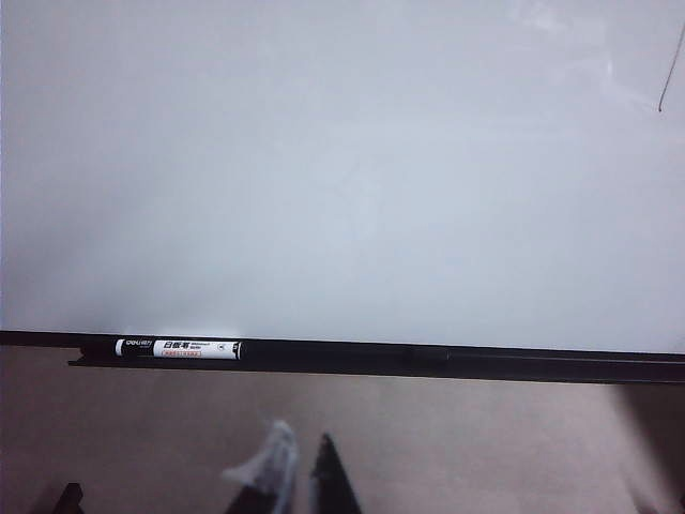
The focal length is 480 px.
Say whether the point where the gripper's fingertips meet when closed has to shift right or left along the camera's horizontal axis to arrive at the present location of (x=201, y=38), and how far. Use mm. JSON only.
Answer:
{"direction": "left", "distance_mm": 91}

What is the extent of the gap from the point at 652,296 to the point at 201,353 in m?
0.396

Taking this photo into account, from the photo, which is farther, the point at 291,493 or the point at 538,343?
the point at 291,493

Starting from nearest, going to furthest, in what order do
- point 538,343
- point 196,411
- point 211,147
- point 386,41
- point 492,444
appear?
point 386,41 → point 211,147 → point 538,343 → point 492,444 → point 196,411

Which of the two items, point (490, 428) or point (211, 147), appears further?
point (490, 428)

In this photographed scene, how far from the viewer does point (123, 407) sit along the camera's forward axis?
1334 mm

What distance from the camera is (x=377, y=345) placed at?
1.501ft

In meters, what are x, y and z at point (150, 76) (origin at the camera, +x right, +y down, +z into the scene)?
(-0.140, -0.126, 0.340)

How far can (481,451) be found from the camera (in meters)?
1.211

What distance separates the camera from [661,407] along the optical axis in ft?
4.365

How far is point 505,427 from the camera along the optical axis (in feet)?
4.171

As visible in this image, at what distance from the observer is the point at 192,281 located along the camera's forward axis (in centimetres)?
42.7

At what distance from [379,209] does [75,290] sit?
28.1 centimetres

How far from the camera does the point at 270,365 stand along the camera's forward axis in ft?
1.460

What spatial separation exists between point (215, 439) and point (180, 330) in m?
0.908

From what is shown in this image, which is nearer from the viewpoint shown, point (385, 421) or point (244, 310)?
point (244, 310)

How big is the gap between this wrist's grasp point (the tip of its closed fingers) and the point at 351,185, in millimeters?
297

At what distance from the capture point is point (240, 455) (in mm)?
1207

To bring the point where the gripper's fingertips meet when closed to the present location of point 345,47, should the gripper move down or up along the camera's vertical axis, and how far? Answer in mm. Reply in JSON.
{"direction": "up", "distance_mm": 179}

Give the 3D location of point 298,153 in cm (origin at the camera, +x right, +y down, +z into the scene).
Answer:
(-4.0, -7.9, 36.5)

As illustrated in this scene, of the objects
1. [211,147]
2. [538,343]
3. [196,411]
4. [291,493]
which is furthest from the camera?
[196,411]

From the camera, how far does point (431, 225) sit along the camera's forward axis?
392 mm

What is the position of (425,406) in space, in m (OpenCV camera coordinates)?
(0.202, 0.406, 1.335)

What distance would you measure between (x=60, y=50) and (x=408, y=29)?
0.775 feet

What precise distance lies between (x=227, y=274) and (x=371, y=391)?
1.041 m

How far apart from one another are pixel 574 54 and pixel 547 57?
17 millimetres

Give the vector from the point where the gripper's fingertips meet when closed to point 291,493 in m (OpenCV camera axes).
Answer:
(-0.128, 0.502, 1.027)
